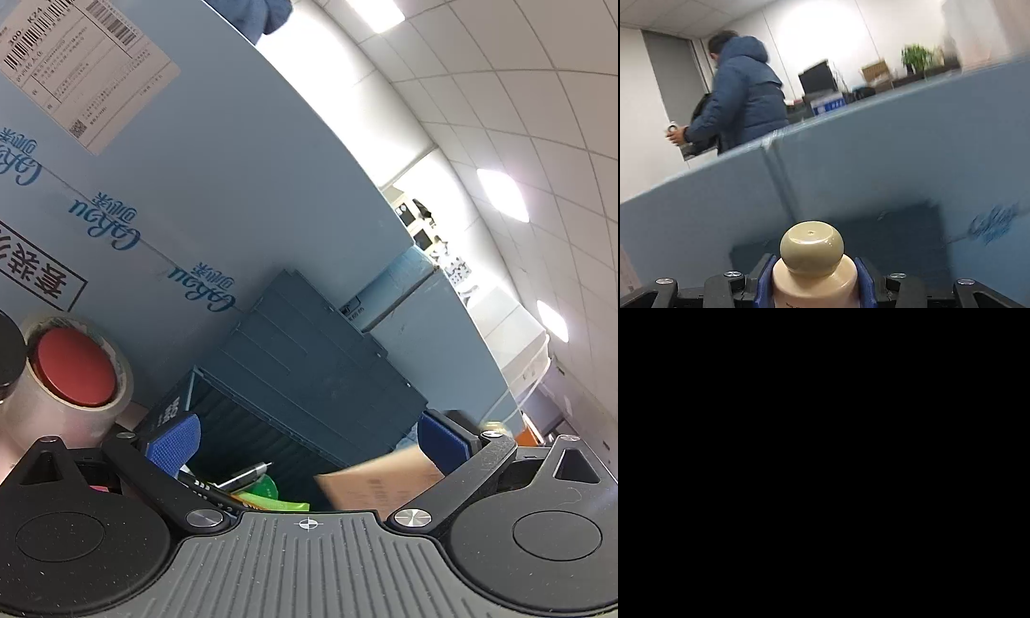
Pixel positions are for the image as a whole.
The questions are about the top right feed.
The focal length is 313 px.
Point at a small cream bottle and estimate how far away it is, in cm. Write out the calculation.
Location: (817, 303)
Edges: (773, 288), (858, 282)
Size in the image = sqrt((858 - 773)**2 + (288 - 282)**2) = 85 px
Physical size ~ 3.2 cm
Distance from the camera = focal length * physical size / size in the image = 313 * 3.2 / 85 = 11.8 cm
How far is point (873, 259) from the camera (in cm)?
24.2
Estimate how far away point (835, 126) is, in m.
0.239
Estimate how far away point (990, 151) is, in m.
0.228
